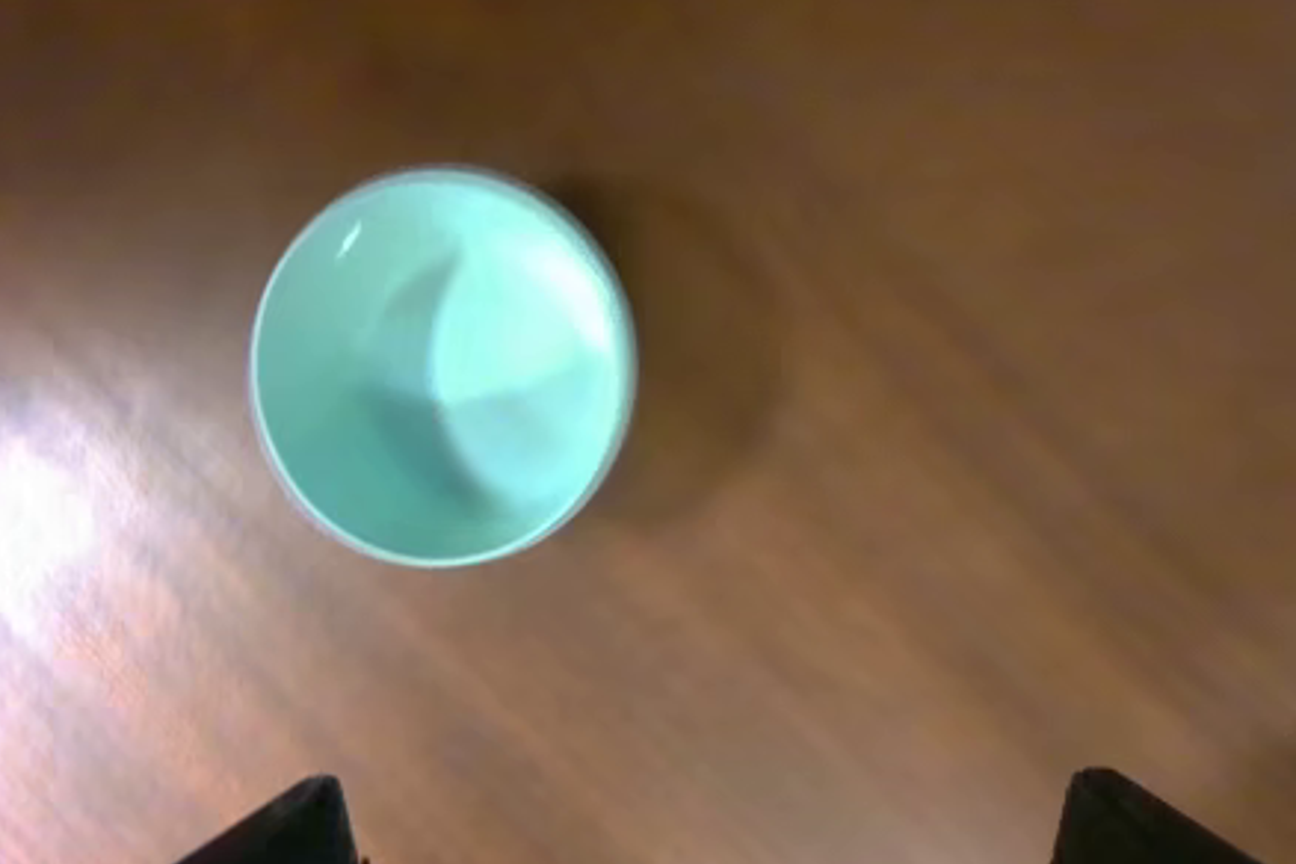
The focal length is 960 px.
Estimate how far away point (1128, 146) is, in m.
0.32
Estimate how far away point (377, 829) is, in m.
0.36
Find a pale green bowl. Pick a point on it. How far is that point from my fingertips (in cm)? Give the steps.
Where the fingertips would meet: at (708, 825), depth ≈ 9.5 cm
Pale green bowl: at (442, 350), depth ≈ 33.9 cm
Forward = object depth - fingertip depth = 33.9 - 9.5 = 24.4 cm
Right of the fingertips ≈ -9.7 cm
Down from the fingertips ≈ -8.1 cm
Distance = √(forward² + right² + down²) = √(24.4² + (-9.7)² + (-8.1)²) = 27.5 cm
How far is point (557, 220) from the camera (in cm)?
28.4
